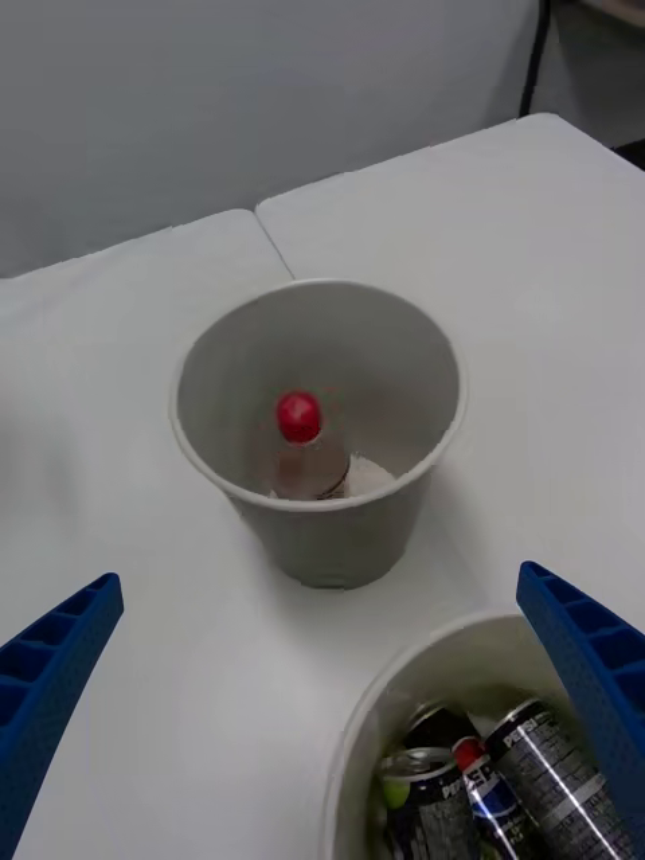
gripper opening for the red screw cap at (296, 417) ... 3 centimetres
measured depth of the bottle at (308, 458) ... 37 centimetres
